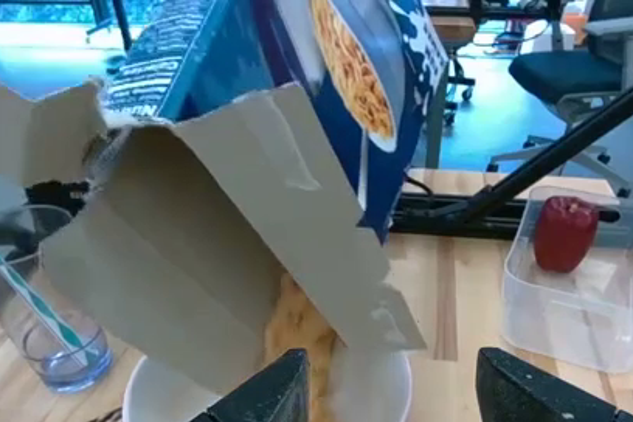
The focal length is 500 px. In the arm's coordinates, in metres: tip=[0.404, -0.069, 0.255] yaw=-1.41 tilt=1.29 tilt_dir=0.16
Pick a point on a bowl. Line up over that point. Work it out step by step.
Bowl: at (366, 411)
Going straight down, the gripper lands: below the picture
Error right in the picture ≈ 0.006 m
Error up in the picture ≈ 0.168 m
Picture right, in the arm's axes = (cos(yaw), sin(yaw)) = (cos(-1.41), sin(-1.41)) = (0.160, -0.987)
Picture up, in the arm's axes = (-sin(yaw), cos(yaw)) = (0.987, 0.160)
Move = error right * picture right + error up * picture up = 0.006 * (0.160, -0.987) + 0.168 * (0.987, 0.160) = (0.167, 0.021) m
New position = tip + move = (0.404, -0.069) + (0.167, 0.021) = (0.571, -0.048) m
Length of the move = sqrt(0.167^2 + 0.021^2) = 0.168 m
Lined up before moving (within 0.02 m)? 0.168 >= 0.02, so no
